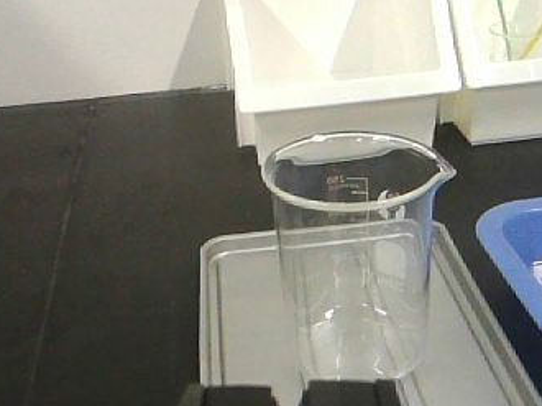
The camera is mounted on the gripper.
What's the depth of the point at <201, 181> in this frame?
Answer: about 58.2 cm
If I'm looking through this camera, how far away is the point at <138, 331>?
Answer: about 42.2 cm
depth of the point at <238, 401>
Answer: about 11.4 cm
Check which of the point at <96, 316> and the point at <214, 94> is farther from the camera.
Answer: the point at <214, 94>
